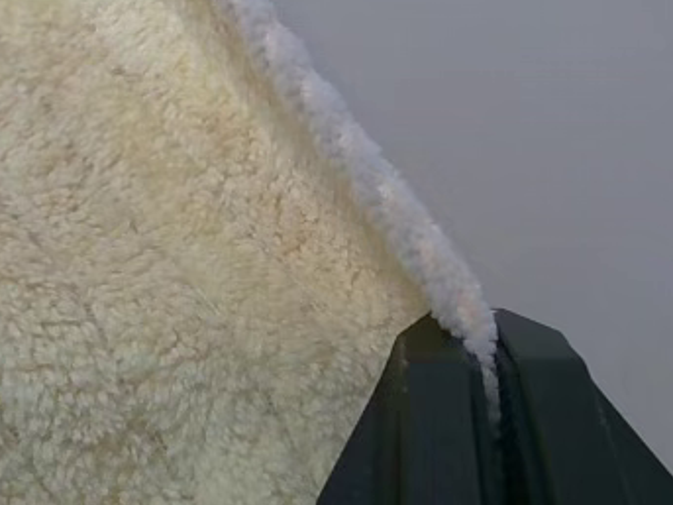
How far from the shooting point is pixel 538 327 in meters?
0.083

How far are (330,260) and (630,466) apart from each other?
0.048m

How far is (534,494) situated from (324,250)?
0.047m

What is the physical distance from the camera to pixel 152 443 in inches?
3.68

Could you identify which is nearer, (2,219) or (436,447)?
(436,447)

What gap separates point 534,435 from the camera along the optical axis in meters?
0.069

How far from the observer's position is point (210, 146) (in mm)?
109

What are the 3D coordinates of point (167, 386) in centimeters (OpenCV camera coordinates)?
(-2.0, 1.6, 9.6)

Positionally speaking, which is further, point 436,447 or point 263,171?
point 263,171

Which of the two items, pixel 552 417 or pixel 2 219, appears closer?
pixel 552 417

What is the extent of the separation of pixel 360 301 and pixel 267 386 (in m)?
0.016

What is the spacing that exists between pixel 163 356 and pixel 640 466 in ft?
0.187

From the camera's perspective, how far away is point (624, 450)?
0.222 feet

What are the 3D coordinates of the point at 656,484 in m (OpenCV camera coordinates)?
(0.028, 0.020, 0.065)

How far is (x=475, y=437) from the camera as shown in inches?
2.73

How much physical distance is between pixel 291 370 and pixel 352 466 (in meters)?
0.029

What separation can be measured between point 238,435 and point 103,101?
51mm

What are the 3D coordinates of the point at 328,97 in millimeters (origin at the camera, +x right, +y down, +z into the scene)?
(-1, -21, 107)

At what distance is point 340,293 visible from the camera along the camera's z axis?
101 mm

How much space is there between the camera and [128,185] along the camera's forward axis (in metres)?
0.107

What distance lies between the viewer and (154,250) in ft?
0.338
